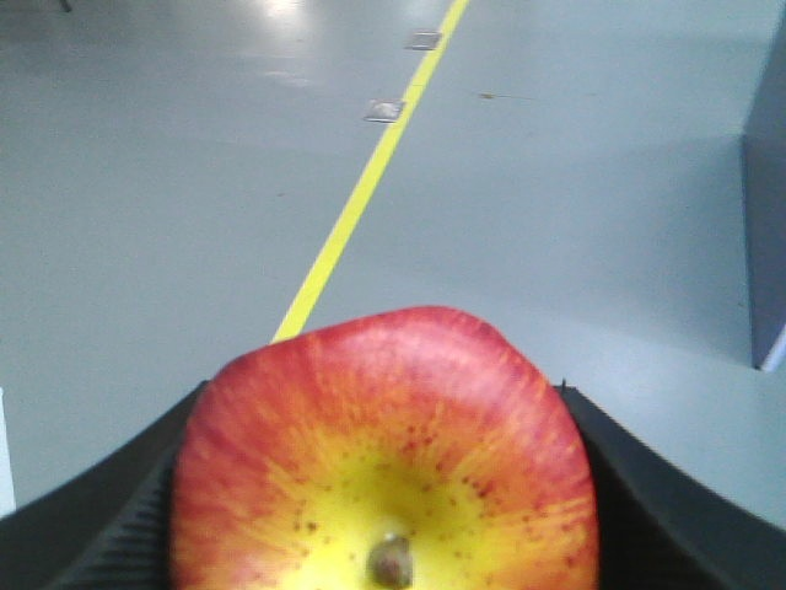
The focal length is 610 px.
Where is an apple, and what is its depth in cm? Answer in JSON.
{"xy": [391, 449], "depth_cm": 9.1}
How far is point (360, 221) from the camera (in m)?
1.68
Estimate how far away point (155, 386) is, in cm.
139.9
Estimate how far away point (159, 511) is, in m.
0.09
